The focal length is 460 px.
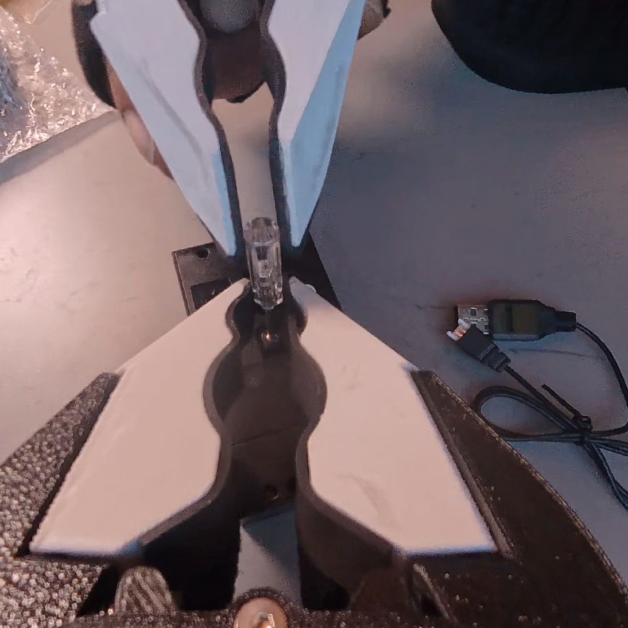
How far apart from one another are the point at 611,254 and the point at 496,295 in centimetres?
6.2

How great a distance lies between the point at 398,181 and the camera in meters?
0.243

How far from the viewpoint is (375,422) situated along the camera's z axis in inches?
3.35

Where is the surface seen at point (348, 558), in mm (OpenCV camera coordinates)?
(5, 38, 70)

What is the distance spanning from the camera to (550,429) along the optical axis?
183mm

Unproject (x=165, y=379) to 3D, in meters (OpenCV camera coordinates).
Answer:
(-0.031, 0.014, 0.092)

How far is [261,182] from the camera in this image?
0.770 ft

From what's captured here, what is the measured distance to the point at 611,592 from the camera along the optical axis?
0.062 m

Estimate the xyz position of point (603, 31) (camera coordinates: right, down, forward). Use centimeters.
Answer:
(16.0, -15.8, 28.6)

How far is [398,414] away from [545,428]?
0.122 meters

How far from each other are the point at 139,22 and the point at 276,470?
0.128 m

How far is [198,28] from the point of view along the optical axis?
10.8 centimetres

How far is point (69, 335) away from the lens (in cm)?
18.4

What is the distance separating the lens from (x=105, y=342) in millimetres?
184

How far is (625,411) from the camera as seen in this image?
190 mm
